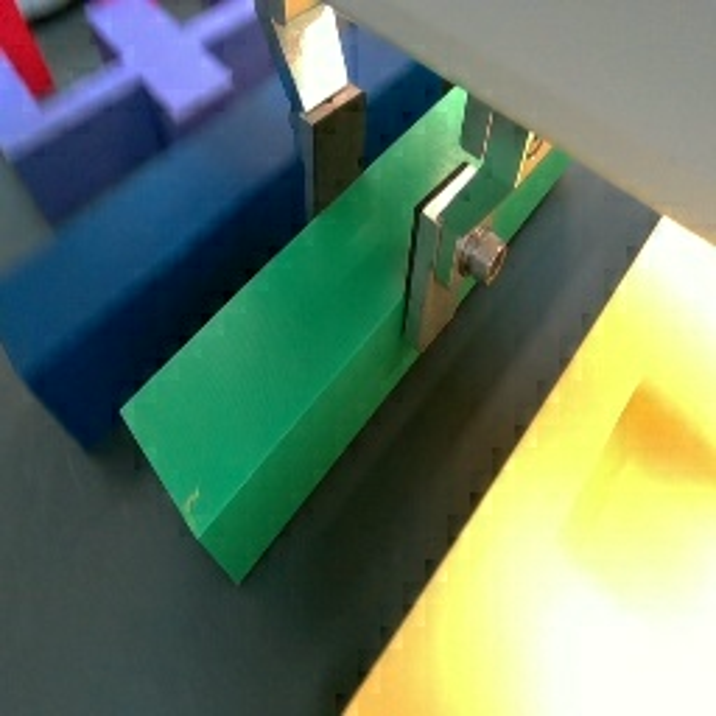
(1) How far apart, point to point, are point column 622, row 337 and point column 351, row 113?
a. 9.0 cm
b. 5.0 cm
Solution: a
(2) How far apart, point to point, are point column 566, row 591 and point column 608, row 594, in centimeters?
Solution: 1.0 cm
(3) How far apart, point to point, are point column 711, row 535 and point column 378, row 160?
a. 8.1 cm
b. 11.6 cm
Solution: b
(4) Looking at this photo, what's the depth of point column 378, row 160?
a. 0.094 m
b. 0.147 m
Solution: b
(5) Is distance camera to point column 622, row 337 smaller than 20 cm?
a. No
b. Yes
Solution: b
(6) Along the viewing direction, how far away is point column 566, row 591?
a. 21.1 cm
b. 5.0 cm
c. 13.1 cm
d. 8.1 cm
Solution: d
